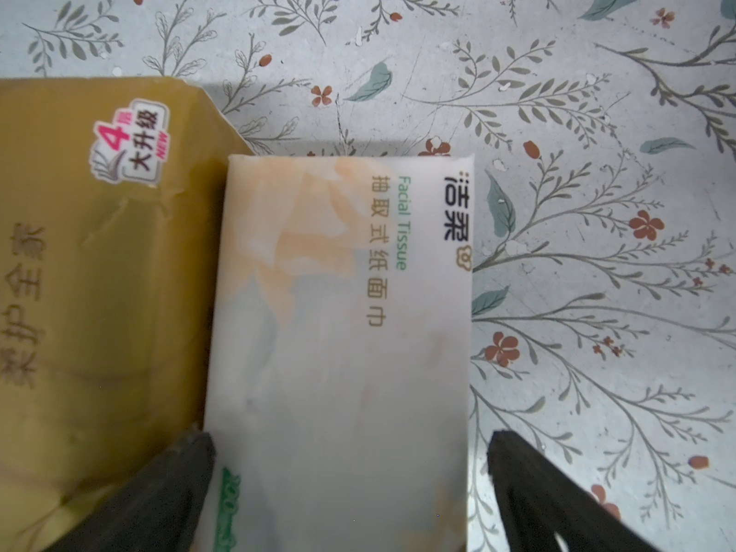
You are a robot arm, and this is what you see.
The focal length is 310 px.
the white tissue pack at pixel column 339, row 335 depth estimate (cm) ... 9.2
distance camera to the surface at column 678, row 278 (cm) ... 14.5
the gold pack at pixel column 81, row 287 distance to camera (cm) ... 8.1
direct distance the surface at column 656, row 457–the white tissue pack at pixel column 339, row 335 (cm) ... 15.2
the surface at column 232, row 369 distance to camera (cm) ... 9.3
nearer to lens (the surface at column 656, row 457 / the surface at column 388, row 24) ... surface at column 656, row 457
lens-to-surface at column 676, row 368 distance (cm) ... 14.1
